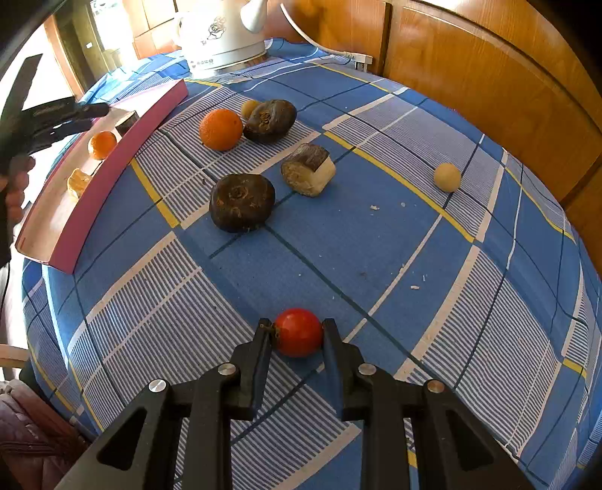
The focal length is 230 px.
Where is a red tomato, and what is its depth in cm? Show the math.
Pixel: (300, 332)
Endpoints: (296, 308), (301, 357)
Span in the image = sqrt((301 - 296)**2 + (357 - 308)**2) = 49 px
Physical span ~ 2.5 cm
Distance from the camera = focal length * physical span / span in the image = 230 * 2.5 / 49 = 11.7 cm
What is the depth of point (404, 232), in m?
0.149
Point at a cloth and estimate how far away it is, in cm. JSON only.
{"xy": [473, 288], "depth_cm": 12.9}
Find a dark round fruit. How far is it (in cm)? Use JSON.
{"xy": [241, 203], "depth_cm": 13.2}
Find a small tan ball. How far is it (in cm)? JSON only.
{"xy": [448, 177], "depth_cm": 15.1}
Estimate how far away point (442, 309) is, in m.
0.126
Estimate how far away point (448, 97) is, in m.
0.228
